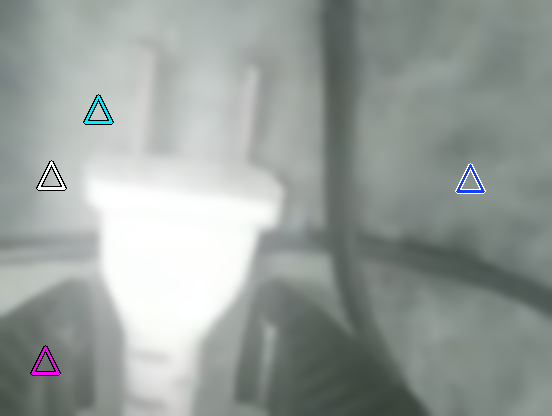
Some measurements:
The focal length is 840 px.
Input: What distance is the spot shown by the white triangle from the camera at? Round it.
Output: 0.12 m
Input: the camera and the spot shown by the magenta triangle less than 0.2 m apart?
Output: Yes
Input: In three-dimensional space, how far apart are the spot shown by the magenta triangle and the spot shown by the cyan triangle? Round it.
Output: 0.03 m
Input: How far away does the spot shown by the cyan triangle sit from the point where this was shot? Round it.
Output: 0.11 m
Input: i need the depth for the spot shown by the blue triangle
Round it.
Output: 0.12 m
